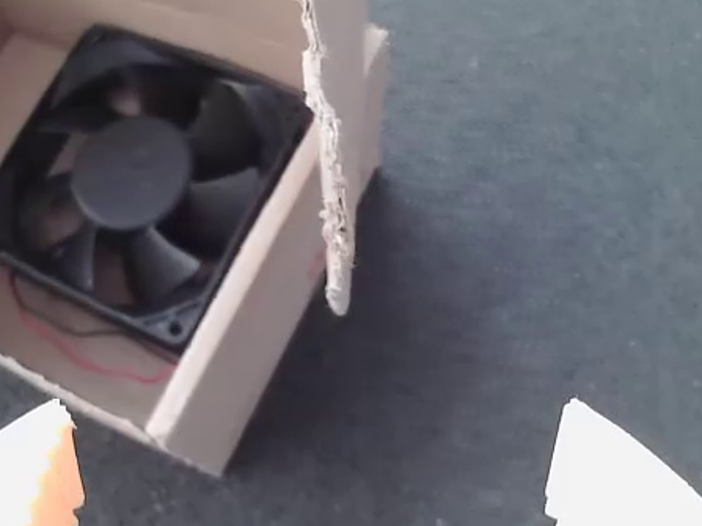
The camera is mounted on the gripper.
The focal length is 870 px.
**Question:** how far away is the box at (244, 319) from the camera in this shot
**Answer:** The box at (244, 319) sits about 8.6 inches away.

**Question:** What's the z-distance of the black cooling fan at (138, 189) from the camera?
**Answer:** Roughly 10.9 inches from the viewpoint.

**Question:** the camera and point (195, 112) less than 20 inches apart? Yes or no?
**Answer:** Yes

**Question:** Find the depth of point (374, 460).
**Answer:** Close to 11.1 inches.

**Question:** Compute the depth of point (269, 391) in camera coordinates.
**Answer:** Its depth is about 11.4 inches.

**Question:** Distance of point (314, 451) from the lens?
**Answer:** 11.1 inches from the camera.

**Question:** From this vantage point, how far off is point (277, 451)?
**Answer:** It's 11.1 inches away.

